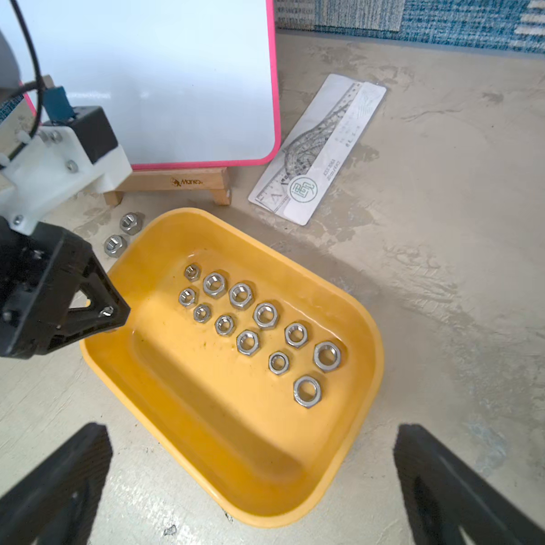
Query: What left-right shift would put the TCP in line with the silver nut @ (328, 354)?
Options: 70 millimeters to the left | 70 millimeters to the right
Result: 70 millimeters to the right
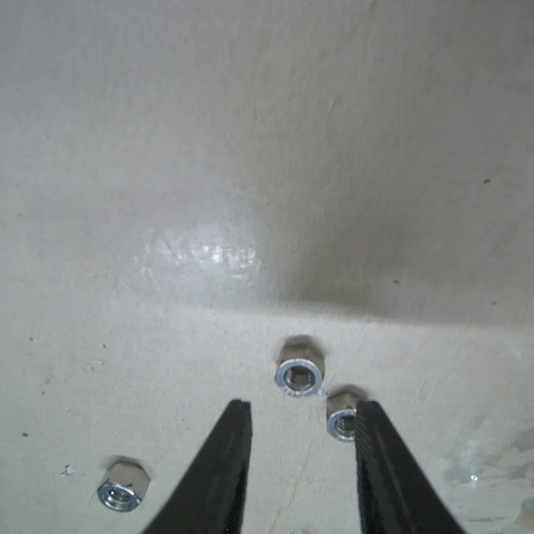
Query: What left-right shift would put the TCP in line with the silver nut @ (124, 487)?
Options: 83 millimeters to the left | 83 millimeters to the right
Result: 83 millimeters to the left
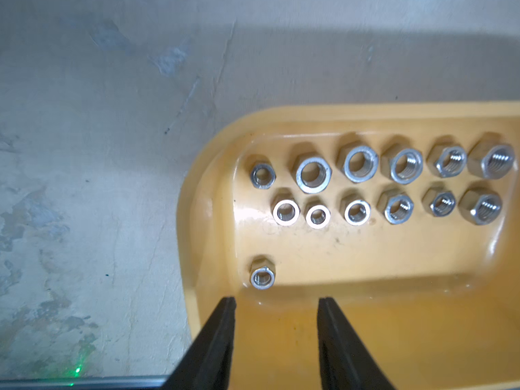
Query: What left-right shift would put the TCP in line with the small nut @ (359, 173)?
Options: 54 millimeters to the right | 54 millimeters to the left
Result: 54 millimeters to the right
